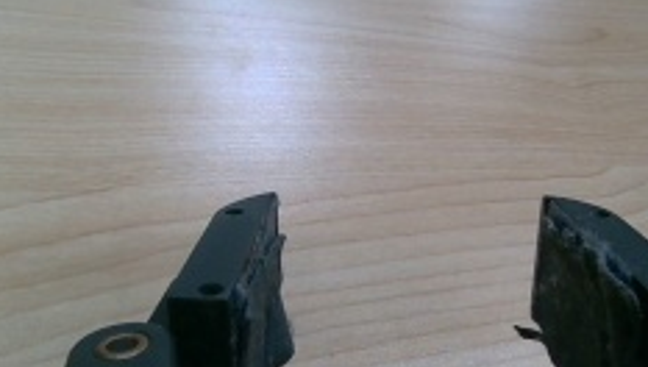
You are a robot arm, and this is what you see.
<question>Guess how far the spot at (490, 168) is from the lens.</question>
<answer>About 193 millimeters.</answer>
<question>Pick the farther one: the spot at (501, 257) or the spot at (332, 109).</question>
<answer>The spot at (332, 109) is further away.</answer>
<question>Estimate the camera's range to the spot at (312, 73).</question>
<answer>It's 210 millimeters away.</answer>
